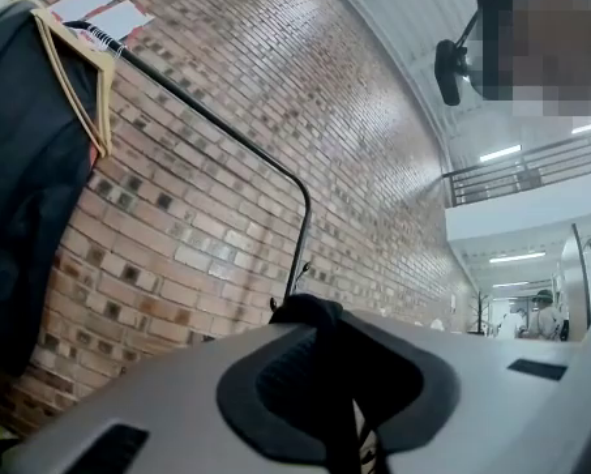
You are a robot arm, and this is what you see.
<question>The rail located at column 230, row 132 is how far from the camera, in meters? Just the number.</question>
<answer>0.55</answer>
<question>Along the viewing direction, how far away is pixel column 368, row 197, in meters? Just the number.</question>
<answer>1.37</answer>
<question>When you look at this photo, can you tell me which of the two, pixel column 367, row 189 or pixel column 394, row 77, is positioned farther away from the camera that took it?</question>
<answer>pixel column 394, row 77</answer>
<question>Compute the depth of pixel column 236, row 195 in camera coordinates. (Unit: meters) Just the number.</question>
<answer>0.78</answer>
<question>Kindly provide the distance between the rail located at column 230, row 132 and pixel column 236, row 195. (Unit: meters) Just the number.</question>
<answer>0.27</answer>
